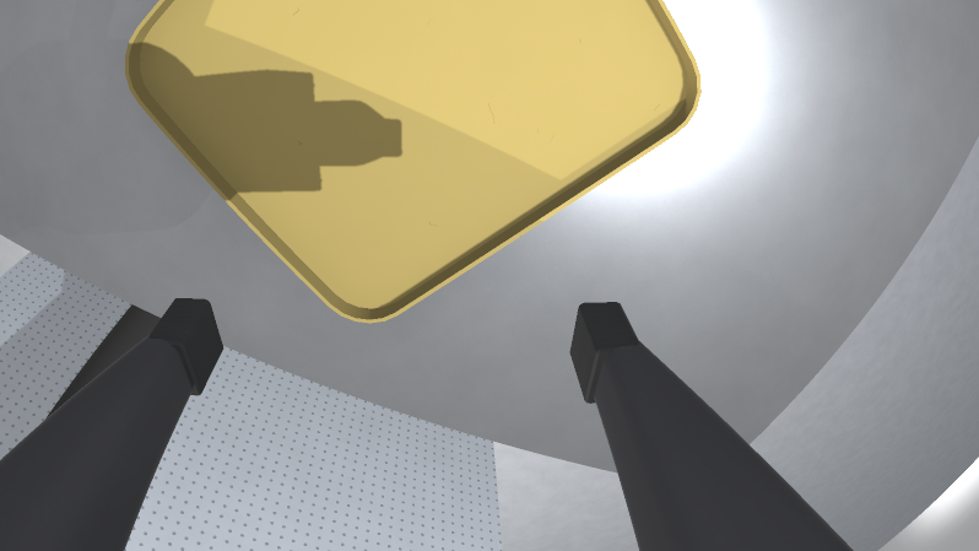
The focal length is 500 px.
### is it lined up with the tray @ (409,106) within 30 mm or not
Yes.

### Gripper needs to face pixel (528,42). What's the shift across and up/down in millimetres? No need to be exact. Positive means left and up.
-45, 44

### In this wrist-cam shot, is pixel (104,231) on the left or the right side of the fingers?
left

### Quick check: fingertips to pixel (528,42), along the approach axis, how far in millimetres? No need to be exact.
123

